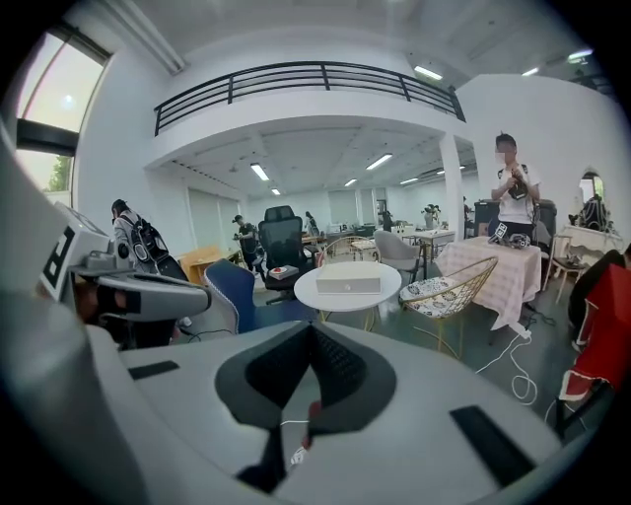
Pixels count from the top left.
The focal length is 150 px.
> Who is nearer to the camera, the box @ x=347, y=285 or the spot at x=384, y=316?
box @ x=347, y=285
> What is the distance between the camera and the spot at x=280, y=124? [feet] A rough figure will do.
5
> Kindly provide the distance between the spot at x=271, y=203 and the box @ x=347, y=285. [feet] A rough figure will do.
18
